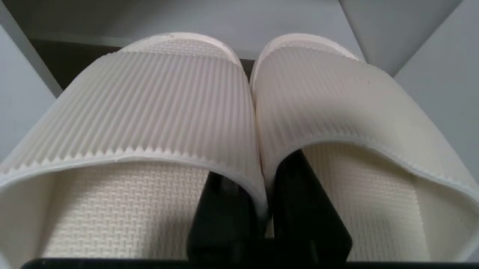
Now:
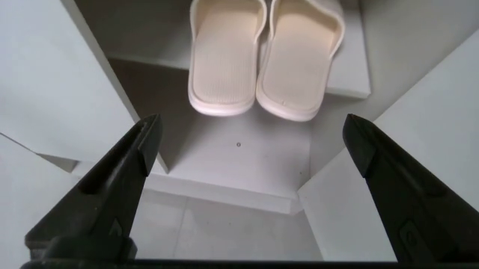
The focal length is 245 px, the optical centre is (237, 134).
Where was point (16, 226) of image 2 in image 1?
out of view
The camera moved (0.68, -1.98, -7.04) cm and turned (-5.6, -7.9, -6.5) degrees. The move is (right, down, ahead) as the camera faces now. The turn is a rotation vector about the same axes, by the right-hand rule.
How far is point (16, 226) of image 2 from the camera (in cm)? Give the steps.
In image 1: out of view, so can't triangulate
Depth ~ 48.4 cm
